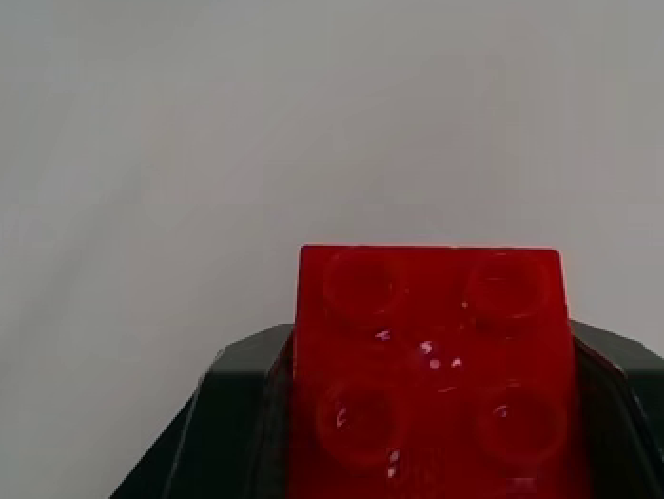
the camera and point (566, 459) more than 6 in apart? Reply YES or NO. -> NO
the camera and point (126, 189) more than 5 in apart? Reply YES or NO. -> YES
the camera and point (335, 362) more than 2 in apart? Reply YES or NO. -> YES
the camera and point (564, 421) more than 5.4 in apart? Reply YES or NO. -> NO
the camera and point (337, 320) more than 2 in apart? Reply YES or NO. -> YES
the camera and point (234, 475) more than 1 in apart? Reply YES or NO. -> YES
